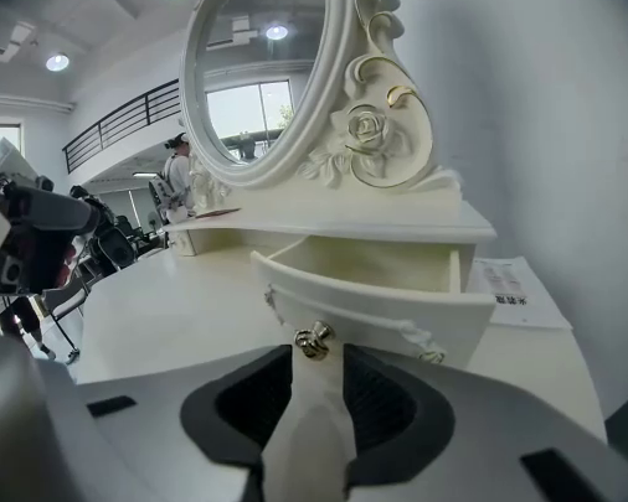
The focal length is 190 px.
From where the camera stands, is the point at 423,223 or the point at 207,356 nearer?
the point at 423,223

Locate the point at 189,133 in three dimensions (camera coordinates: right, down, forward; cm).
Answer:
(-35.7, -33.9, 43.0)

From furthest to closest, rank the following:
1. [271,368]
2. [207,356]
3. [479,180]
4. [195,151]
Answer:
[195,151]
[479,180]
[207,356]
[271,368]

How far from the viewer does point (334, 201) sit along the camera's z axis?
11.36 inches

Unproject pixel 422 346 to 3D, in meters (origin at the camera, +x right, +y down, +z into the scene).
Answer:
(0.061, 0.053, 0.088)

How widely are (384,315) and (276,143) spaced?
320 mm

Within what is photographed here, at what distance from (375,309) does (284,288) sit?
6.1cm

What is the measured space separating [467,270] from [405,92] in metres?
0.216

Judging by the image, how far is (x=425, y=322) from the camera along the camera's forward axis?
0.086 meters

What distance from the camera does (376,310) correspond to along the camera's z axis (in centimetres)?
9.6

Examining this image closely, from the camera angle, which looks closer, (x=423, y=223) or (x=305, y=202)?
(x=423, y=223)

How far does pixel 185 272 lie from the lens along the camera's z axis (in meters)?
0.358

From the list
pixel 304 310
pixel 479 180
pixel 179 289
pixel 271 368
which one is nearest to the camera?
pixel 271 368

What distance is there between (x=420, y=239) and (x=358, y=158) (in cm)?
17.1

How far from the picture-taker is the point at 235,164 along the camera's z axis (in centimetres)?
40.2

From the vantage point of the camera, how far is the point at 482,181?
0.334 meters

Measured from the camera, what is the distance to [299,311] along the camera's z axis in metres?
0.123

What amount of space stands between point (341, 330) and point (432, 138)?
23.1 cm

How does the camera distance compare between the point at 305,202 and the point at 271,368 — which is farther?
the point at 305,202

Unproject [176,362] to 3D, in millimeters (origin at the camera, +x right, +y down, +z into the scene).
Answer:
(-138, 111, 146)

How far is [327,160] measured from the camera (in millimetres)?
274

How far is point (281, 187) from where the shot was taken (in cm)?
34.7
